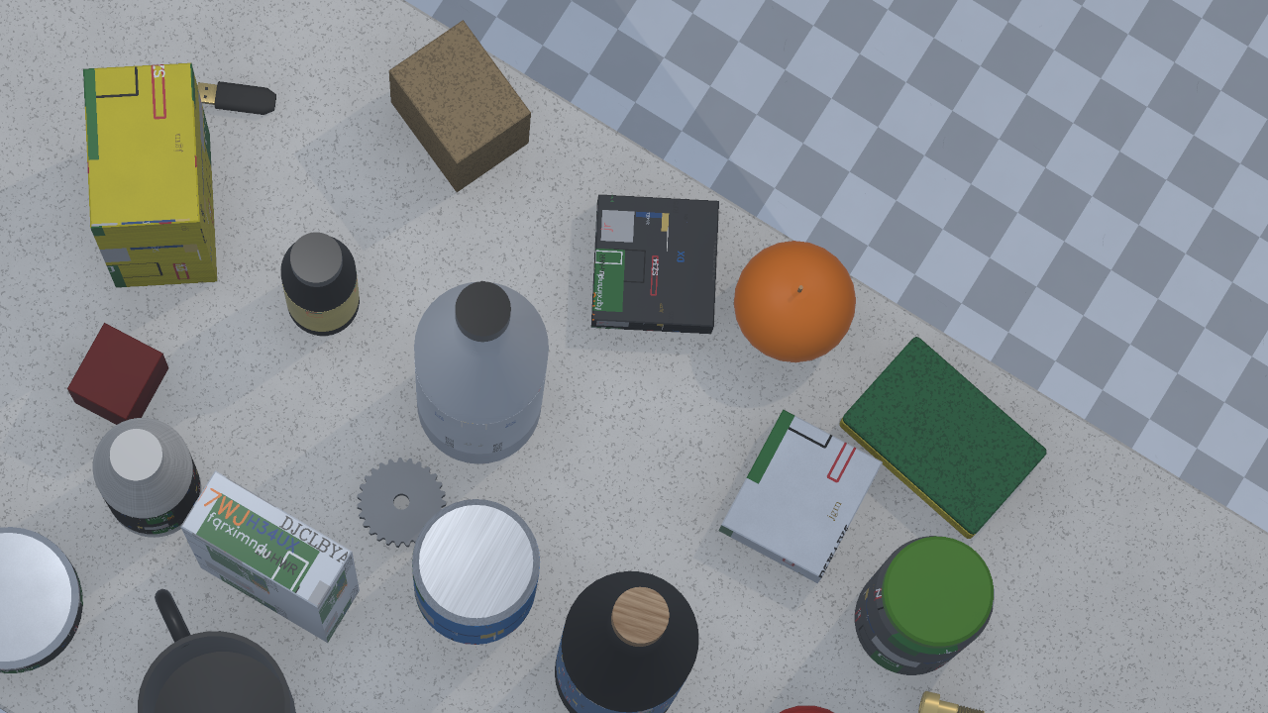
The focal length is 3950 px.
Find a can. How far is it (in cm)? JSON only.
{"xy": [475, 571], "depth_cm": 228.2}
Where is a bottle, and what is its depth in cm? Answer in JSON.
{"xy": [320, 284], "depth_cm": 229.5}
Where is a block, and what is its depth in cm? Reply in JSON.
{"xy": [118, 376], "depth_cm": 235.2}
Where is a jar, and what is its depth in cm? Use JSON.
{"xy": [924, 605], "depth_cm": 225.3}
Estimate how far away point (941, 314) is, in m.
3.386
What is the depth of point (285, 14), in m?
2.449
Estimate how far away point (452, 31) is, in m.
2.370
